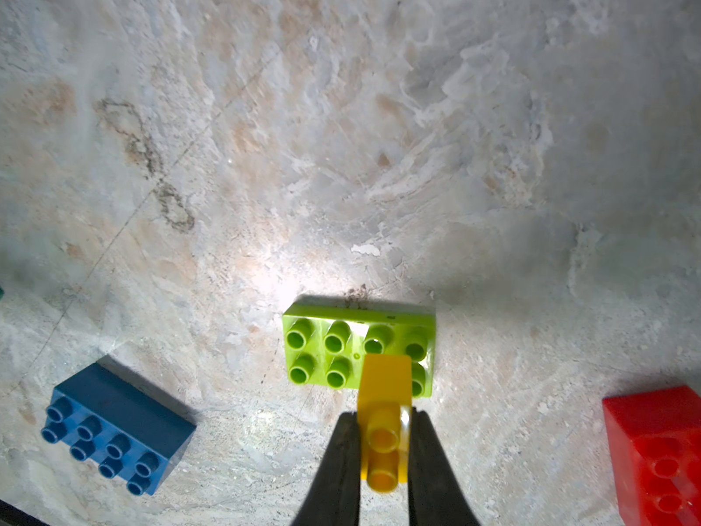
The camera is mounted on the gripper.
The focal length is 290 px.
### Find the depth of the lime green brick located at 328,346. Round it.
12 cm

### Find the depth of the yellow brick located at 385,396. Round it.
9 cm

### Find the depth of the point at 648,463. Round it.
10 cm

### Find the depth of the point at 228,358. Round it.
15 cm

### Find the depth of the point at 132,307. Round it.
15 cm

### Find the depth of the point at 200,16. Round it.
11 cm

